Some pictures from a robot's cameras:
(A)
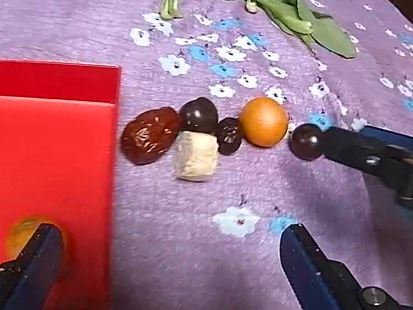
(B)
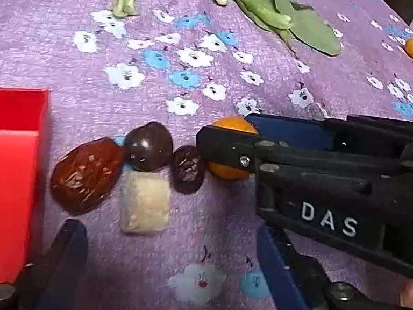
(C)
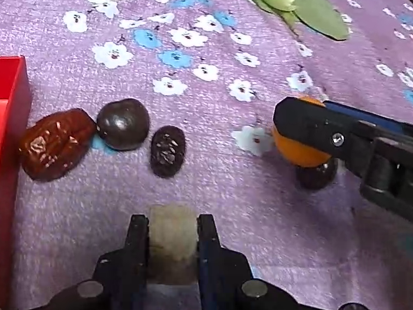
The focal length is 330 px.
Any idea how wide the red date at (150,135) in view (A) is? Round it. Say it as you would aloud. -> Three centimetres.
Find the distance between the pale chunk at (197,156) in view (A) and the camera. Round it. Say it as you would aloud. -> Nineteen centimetres.
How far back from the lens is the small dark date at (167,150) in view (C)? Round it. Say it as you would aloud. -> Sixteen centimetres.
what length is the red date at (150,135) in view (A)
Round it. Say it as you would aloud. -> Four centimetres.
